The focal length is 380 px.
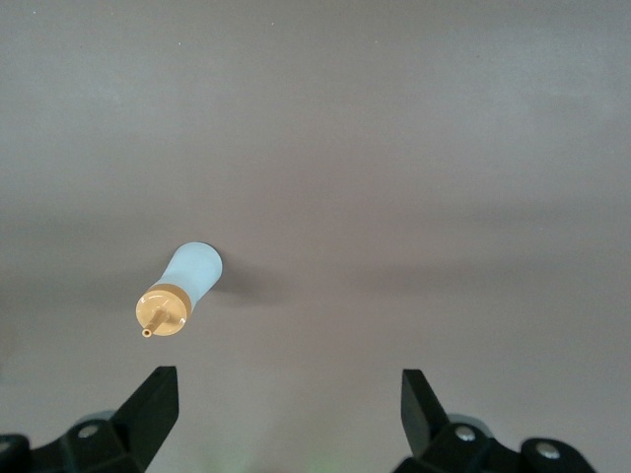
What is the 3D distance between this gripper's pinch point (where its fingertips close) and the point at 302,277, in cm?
38.9

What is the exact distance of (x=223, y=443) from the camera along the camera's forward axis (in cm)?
62.8

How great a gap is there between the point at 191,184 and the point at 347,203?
0.213 m

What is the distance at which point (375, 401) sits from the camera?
609mm

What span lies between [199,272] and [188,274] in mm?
21

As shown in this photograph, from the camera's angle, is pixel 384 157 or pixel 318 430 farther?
pixel 318 430

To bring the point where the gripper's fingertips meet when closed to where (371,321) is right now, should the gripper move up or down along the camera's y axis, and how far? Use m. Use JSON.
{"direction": "down", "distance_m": 0.066}

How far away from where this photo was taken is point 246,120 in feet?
1.628

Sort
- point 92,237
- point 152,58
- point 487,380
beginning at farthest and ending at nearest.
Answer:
1. point 487,380
2. point 92,237
3. point 152,58

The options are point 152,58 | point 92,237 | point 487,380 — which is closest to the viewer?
point 152,58

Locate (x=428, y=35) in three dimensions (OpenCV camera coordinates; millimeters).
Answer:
(138, -253, 473)

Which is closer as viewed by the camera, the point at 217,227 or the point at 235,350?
the point at 217,227

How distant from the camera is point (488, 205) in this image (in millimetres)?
529

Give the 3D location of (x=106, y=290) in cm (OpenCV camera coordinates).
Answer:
(-30.9, 7.6, 55.5)

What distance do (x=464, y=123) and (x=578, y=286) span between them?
30.1 centimetres

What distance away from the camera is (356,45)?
475 millimetres

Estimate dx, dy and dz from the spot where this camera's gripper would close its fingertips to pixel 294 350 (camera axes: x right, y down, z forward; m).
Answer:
(-0.026, 0.112, 0.420)

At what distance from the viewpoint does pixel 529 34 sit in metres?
0.474

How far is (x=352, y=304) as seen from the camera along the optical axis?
565mm

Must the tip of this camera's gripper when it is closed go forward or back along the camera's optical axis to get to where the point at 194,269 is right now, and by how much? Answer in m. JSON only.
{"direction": "forward", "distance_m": 0.299}

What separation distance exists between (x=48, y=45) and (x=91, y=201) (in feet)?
0.646

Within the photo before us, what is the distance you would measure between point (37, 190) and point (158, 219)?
0.547ft

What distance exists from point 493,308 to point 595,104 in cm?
30.8

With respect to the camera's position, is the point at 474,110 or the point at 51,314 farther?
the point at 51,314

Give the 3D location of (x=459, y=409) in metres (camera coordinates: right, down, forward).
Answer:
(0.230, 0.278, 0.615)

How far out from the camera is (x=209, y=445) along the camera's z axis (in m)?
0.629

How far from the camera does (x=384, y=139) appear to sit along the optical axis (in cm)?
50.5
